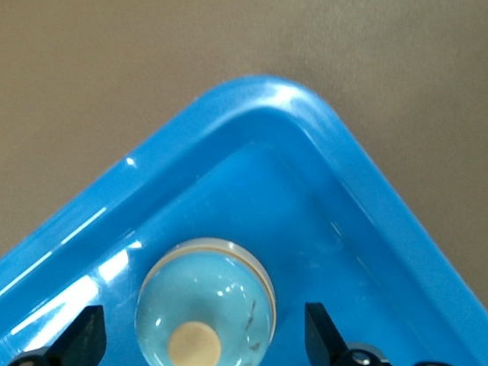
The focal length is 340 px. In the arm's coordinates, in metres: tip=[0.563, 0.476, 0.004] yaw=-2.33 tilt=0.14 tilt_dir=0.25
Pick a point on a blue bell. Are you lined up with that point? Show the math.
Blue bell: at (205, 319)
Spot straight below the gripper: (205, 310)
Offset right in the picture ≈ 0.006 m
Offset up in the picture ≈ 0.010 m (measured in the arm's xy plane; from this camera angle, the point appears below the landing spot)
Picture right, in the arm's axes = (cos(yaw), sin(yaw)) = (cos(-2.33), sin(-2.33)) = (-0.688, -0.725)
Picture up, in the arm's axes = (-sin(yaw), cos(yaw)) = (0.725, -0.688)
Move = offset right * picture right + offset up * picture up = 0.006 * (-0.688, -0.725) + 0.010 * (0.725, -0.688) = (0.003, -0.011) m
Goal = tip + move = (0.563, 0.476) + (0.003, -0.011) = (0.566, 0.465) m
Length of the move = sqrt(0.003^2 + (-0.011)^2) = 0.011 m
Lined up (within 0.02 m)? 0.011 < 0.02, so yes
